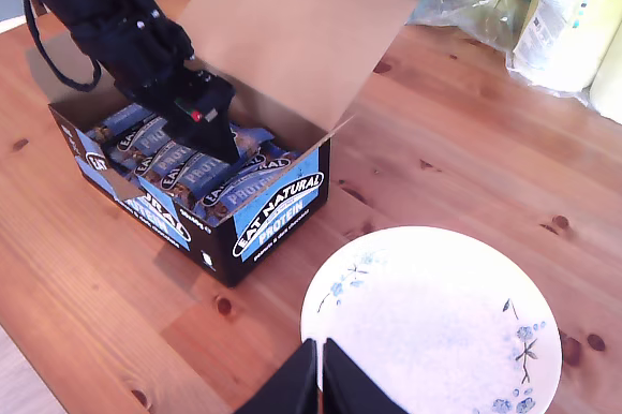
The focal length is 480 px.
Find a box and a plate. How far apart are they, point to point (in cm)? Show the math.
Box: at (298, 53), depth ≈ 46.0 cm
Plate: at (448, 326), depth ≈ 40.2 cm
Gap in the image plane ≈ 28.0 cm
Depth gap = 46.0 − 40.2 = 5.8 cm
Distance = √(gap in the image plane² + depth gap²) = √(28.0² + 5.8²) = 28.6 cm
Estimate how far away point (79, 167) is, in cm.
51.8
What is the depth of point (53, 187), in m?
0.518
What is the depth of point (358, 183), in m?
0.516
